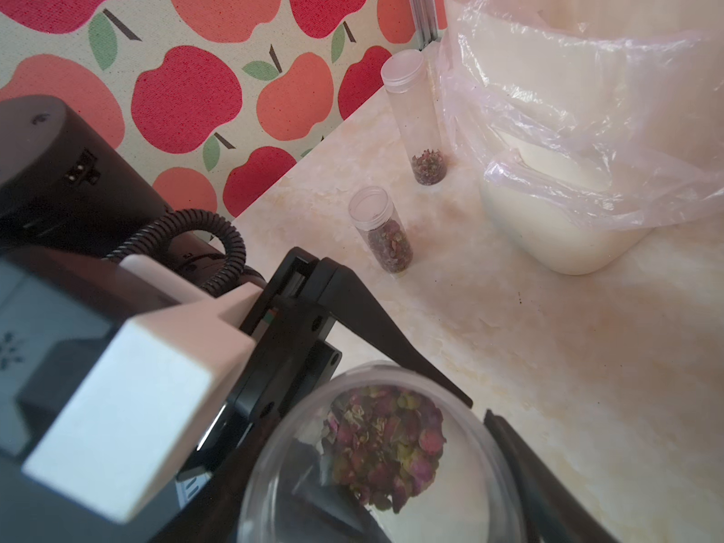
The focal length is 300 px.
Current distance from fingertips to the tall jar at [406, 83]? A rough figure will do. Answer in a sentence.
Measured at the fingertips, my distance to the tall jar at [406, 83] is 0.37 m.
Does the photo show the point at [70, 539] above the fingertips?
No.
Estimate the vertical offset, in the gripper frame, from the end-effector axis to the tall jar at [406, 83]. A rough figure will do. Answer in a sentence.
The TCP, moving up or down in the gripper's frame to center on the tall jar at [406, 83], needs to go 0.10 m up.
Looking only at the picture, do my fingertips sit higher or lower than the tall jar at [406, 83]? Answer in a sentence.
In the picture, the fingertips appear lower than the tall jar at [406, 83].
